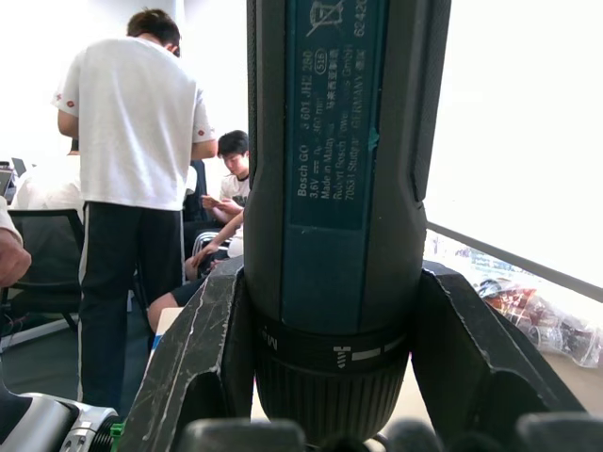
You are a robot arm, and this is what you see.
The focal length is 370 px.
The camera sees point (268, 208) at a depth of 7 cm.
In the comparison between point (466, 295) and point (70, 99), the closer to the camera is point (466, 295).
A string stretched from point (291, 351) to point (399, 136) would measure 5 cm.
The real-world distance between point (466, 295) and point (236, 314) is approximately 4 cm.
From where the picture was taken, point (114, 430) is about 29 cm away.
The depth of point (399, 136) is 6 cm.
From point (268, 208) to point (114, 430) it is 31 cm.
